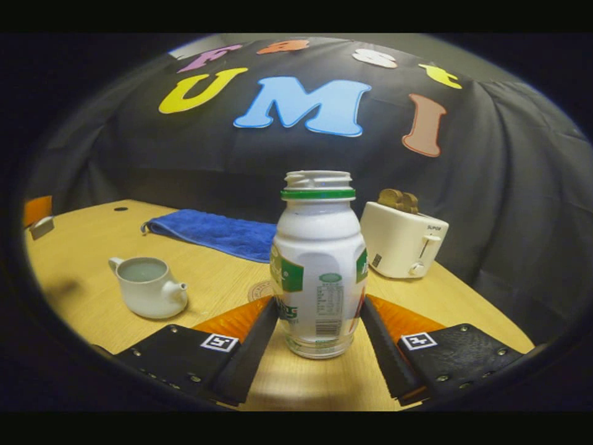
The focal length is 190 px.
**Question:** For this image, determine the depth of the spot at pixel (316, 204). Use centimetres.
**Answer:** 9.9

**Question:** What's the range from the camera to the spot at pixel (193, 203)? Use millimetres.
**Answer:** 574

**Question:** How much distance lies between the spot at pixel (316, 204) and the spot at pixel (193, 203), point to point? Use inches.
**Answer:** 23.9

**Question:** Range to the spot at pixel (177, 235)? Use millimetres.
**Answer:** 375

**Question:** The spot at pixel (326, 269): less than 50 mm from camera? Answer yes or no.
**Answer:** no

